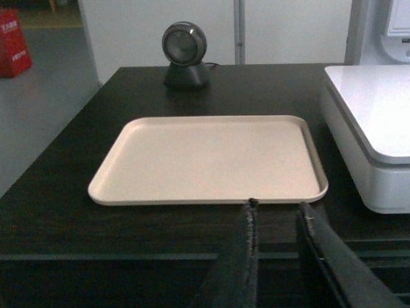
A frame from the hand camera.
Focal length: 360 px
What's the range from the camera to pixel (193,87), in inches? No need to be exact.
29 in
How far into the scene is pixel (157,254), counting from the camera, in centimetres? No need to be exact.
39 cm
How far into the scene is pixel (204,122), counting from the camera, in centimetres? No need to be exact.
61 cm
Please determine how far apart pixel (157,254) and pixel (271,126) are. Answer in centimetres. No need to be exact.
29 cm
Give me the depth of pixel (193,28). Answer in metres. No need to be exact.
0.71 m
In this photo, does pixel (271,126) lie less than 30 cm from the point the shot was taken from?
no
